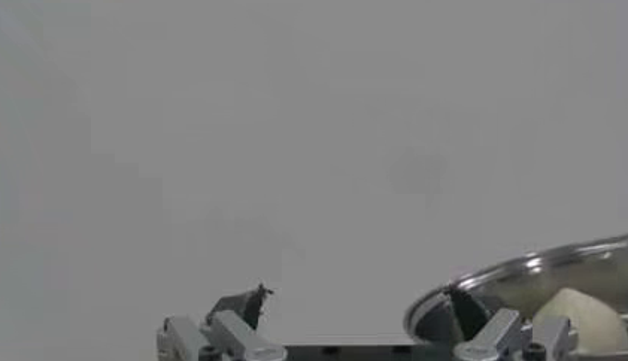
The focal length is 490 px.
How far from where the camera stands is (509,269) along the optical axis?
444 mm

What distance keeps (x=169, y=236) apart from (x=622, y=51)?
0.638m

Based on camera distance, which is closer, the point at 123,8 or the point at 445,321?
the point at 445,321

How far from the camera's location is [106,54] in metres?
0.640

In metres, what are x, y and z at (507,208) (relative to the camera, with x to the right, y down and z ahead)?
(0.253, 0.036, 0.629)

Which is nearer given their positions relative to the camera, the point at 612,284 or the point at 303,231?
the point at 612,284

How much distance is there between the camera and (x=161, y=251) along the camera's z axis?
2.110ft

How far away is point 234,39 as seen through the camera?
63.8cm

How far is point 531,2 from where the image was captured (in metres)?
0.627

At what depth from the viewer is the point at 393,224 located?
635mm

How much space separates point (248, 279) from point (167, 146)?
20.1 centimetres

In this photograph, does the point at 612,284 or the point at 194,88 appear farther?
the point at 194,88

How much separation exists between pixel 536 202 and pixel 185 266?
18.27 inches

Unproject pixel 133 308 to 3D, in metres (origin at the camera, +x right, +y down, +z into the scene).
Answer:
(-0.234, 0.166, 0.645)

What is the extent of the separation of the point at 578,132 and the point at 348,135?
0.984ft

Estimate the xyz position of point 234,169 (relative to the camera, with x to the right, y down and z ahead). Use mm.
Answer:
(-102, -14, 640)

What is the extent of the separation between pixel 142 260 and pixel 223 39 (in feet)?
0.997

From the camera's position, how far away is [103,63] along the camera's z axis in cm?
64.0

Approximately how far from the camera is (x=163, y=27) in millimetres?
639

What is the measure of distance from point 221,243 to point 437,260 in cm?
28.2

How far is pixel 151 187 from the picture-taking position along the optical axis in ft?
2.106
